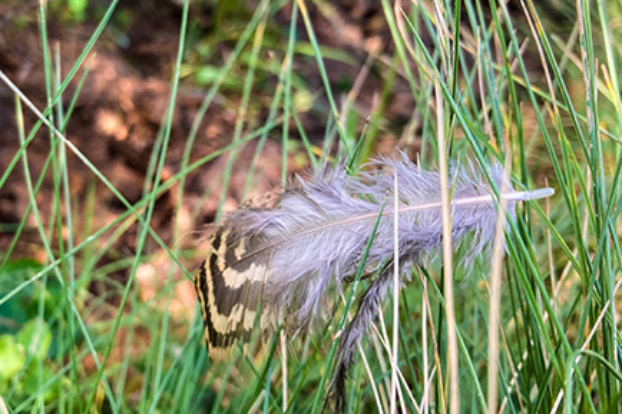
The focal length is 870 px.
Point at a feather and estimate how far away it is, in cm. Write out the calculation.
Pixel: (333, 248)
Endpoints: (201, 302), (548, 188)
Size in the image = sqrt((548 - 201)**2 + (302 - 188)**2) = 365 px
Actual size ~ 6.2 cm
Distance from the camera = focal length * actual size / size in the image = 870 * 6.2 / 365 = 14.8 cm
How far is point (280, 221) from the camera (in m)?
0.149
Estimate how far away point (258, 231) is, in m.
0.149
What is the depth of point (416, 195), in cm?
14.6
